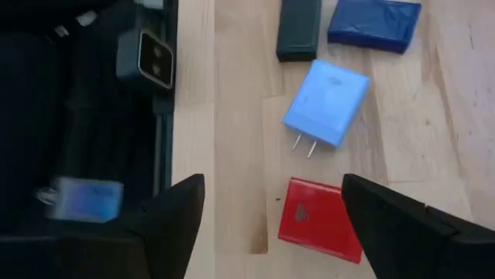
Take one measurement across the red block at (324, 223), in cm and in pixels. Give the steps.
Real size: about 4.4 cm
Endpoints: (317, 250), (334, 186)
Size in pixels = sqrt((334 - 317)^2 + (250 - 186)^2) = 66 px
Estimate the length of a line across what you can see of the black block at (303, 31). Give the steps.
Real size: about 3.5 cm
Endpoints: (278, 28), (319, 33)
Size in pixels = sqrt((319 - 278)^2 + (33 - 28)^2) = 41 px
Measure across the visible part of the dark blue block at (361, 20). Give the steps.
Real size: about 6.0 cm
Endpoints: (333, 16), (414, 29)
Size in pixels = sqrt((414 - 333)^2 + (29 - 16)^2) = 82 px
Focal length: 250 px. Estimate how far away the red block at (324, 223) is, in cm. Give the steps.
Distance from the camera = focal length * real size / size in pixels = 250 * 4.4 / 66 = 16.7 cm
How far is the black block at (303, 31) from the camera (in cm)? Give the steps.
Distance from the camera = focal length * real size / size in pixels = 250 * 3.5 / 41 = 21.3 cm
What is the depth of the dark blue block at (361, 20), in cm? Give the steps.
Distance from the camera = focal length * real size / size in pixels = 250 * 6.0 / 82 = 18.3 cm
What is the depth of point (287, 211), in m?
0.176
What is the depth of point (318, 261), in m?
0.189
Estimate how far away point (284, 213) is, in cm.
17.6
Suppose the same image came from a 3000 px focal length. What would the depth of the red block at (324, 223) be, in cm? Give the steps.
Distance from the camera = focal length * real size / size in pixels = 3000 * 4.4 / 66 = 200.0 cm
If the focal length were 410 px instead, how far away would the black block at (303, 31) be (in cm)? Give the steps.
Distance from the camera = focal length * real size / size in pixels = 410 * 3.5 / 41 = 35.0 cm
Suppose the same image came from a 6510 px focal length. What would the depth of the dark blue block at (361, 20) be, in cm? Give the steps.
Distance from the camera = focal length * real size / size in pixels = 6510 * 6.0 / 82 = 476.3 cm
